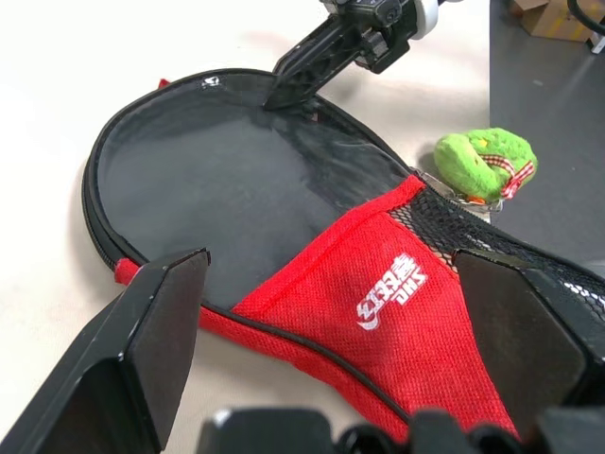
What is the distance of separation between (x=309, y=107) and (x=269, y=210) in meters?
0.092

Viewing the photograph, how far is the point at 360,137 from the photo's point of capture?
243 millimetres

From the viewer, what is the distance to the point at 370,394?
0.476 ft

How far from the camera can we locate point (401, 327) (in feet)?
0.515

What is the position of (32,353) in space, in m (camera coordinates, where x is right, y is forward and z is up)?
(-0.110, 0.150, -0.051)

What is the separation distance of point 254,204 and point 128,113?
0.309ft

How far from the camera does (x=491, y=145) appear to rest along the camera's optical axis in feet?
0.789

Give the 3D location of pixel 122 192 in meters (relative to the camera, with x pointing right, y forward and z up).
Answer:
(-0.092, 0.190, 0.019)

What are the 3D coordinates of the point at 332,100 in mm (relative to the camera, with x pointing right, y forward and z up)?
(23, 285, 98)

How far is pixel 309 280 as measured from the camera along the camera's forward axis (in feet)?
0.556

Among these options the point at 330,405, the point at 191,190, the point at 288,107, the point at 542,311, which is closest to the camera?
the point at 542,311

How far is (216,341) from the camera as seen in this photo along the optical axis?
0.160 meters

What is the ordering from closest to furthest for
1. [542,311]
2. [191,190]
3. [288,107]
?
[542,311] < [191,190] < [288,107]

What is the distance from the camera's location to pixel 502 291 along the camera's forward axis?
3.20 inches

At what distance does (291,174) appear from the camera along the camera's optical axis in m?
0.221

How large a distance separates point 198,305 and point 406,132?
22.3 cm

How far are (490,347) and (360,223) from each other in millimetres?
108

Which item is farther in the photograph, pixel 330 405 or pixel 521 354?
pixel 330 405

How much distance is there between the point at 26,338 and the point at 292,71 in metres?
0.203

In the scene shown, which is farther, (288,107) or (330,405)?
(288,107)

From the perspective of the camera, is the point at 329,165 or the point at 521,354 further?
the point at 329,165

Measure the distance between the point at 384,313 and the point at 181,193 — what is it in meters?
0.120

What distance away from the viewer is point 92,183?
0.185 metres
